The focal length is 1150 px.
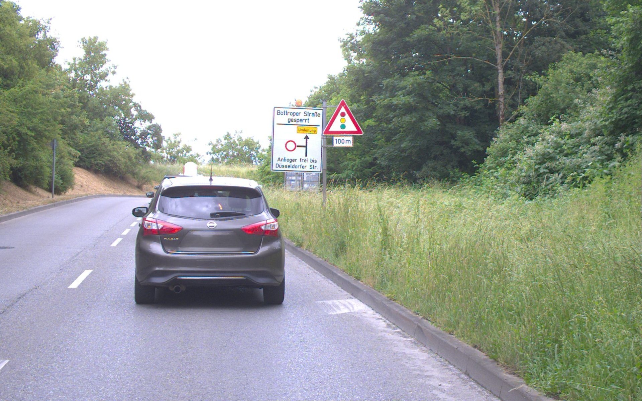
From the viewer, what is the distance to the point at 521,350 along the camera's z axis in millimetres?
8227

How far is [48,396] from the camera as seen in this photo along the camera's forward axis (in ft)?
26.2

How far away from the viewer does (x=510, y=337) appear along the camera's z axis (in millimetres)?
8671

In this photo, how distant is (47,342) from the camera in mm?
10505

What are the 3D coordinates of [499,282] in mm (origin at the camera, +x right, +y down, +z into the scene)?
(1525, 724, 9668)

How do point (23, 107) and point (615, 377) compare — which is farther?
point (23, 107)

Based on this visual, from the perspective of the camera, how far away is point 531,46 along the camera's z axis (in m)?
45.6

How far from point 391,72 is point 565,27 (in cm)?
690

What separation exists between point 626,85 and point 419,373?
20.7 meters

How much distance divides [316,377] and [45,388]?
80.8 inches

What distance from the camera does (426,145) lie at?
42553 mm

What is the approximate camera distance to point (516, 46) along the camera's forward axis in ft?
150

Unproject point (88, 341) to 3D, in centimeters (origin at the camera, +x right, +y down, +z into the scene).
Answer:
(-214, 134, 1065)

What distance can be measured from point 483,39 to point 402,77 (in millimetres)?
5272

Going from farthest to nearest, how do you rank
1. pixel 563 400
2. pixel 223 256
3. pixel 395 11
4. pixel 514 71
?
pixel 395 11, pixel 514 71, pixel 223 256, pixel 563 400

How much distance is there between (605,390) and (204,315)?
675 centimetres

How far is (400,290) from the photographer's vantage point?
13.1m

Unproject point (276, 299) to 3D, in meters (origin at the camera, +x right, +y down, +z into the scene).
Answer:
(-0.50, 1.20, 13.45)

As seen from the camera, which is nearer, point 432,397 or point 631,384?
point 631,384

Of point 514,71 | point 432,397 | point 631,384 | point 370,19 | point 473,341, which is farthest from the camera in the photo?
point 370,19

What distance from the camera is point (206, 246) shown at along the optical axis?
42.3 feet

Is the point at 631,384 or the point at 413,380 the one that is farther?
the point at 413,380

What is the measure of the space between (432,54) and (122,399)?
3593 cm
